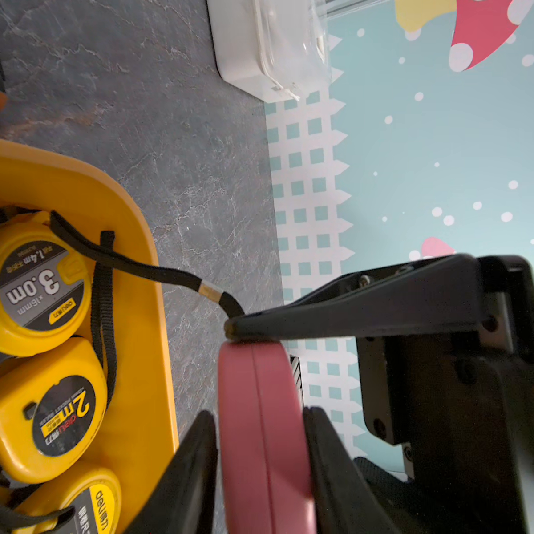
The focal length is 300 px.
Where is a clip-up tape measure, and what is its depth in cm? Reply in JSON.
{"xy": [41, 408], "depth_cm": 14.3}
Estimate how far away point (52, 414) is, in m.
0.147
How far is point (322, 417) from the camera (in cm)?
8.8
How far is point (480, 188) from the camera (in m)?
0.572
